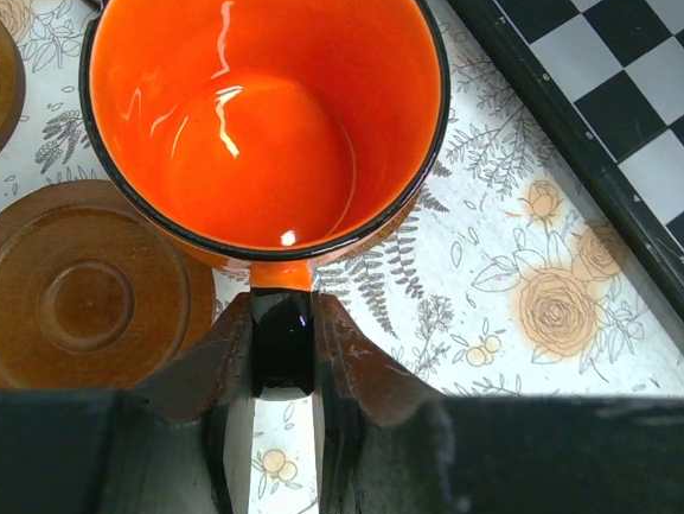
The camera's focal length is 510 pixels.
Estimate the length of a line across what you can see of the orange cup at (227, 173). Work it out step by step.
Actual size ≈ 7.2 cm
Edges: (108, 173), (427, 173)
Apparent size = 427 - 108 = 319 px
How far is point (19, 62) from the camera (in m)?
0.240
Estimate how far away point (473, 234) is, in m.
0.252
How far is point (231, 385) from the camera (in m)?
0.080
